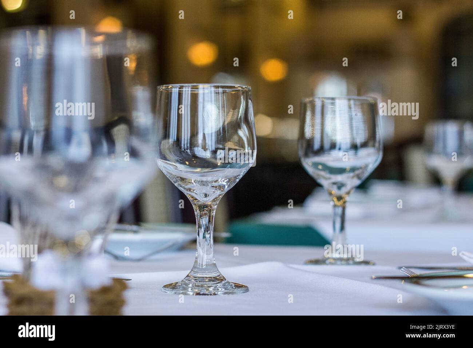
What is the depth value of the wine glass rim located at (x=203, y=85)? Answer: About 68cm.
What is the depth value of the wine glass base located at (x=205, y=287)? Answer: About 68cm.
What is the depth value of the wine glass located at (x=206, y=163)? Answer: About 68cm.
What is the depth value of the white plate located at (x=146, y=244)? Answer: About 87cm.
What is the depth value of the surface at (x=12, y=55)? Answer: About 49cm.
